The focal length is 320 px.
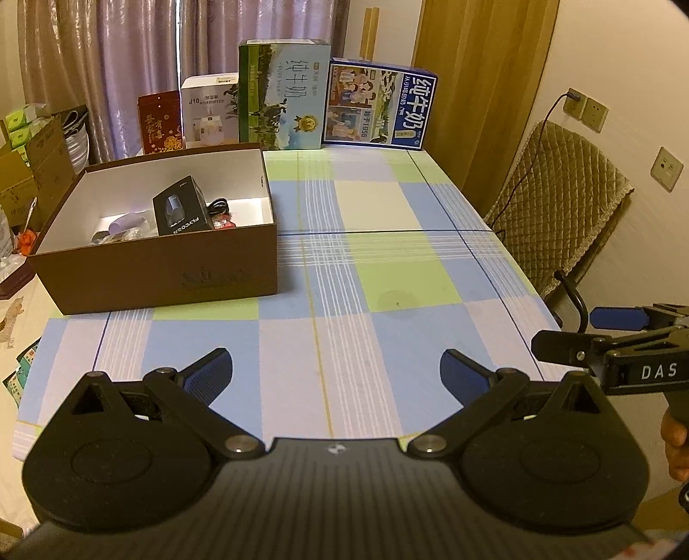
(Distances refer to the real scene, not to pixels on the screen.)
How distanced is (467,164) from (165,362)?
1066 mm

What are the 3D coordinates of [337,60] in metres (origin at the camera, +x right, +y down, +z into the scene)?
(0.002, -0.497, 0.634)

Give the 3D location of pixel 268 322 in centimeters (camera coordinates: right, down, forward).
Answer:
(-8.6, 6.2, 39.3)

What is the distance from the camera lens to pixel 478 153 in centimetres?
98.6

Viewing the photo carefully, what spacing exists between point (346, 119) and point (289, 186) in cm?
27.4

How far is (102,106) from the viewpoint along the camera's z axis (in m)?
1.144

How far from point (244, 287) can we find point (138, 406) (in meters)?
0.331

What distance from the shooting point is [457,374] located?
0.388ft

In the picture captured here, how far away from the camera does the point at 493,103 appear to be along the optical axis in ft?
2.789

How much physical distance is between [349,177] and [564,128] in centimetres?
71.1

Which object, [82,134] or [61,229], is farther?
[82,134]

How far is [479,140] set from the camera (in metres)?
0.950

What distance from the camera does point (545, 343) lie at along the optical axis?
158mm

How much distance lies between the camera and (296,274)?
0.459 metres

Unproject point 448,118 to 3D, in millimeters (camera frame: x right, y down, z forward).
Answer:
(348, -480, 871)

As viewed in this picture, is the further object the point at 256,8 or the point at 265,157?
the point at 256,8

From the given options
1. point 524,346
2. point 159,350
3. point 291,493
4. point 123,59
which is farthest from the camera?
point 123,59

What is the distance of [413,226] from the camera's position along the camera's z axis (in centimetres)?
57.3

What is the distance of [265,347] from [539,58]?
3.839ft

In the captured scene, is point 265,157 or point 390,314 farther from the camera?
point 265,157

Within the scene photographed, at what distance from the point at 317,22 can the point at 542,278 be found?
4.848ft

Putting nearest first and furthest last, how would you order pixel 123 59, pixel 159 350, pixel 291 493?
1. pixel 291 493
2. pixel 159 350
3. pixel 123 59

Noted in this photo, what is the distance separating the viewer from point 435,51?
70.7 centimetres
